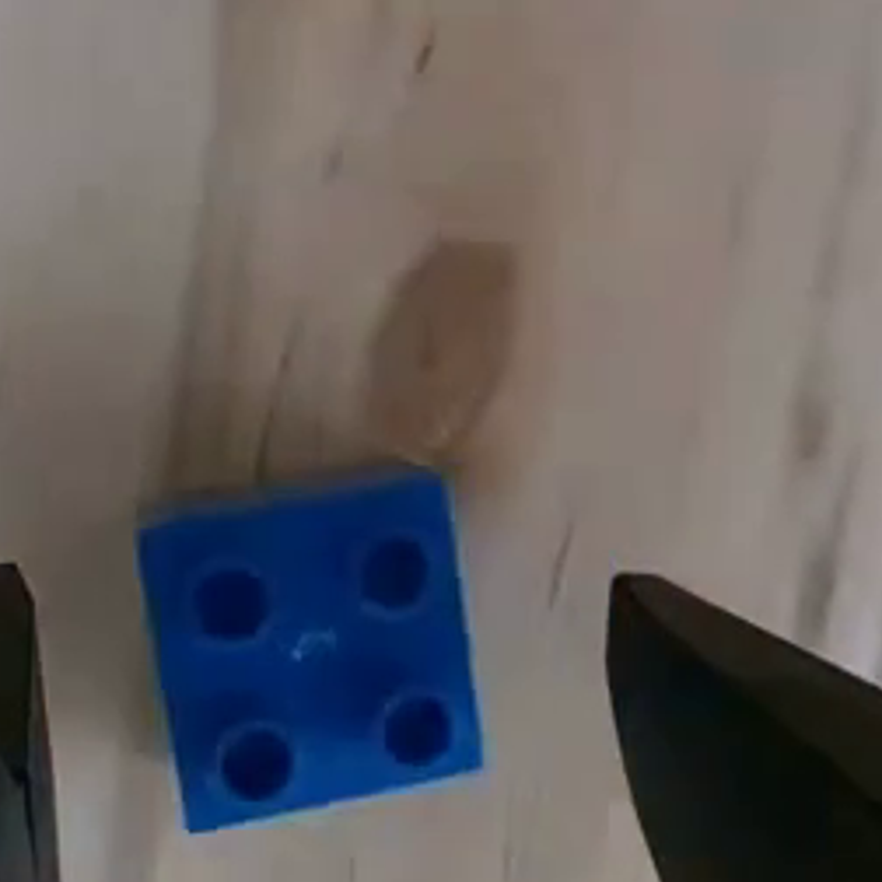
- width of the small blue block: 3.1 centimetres
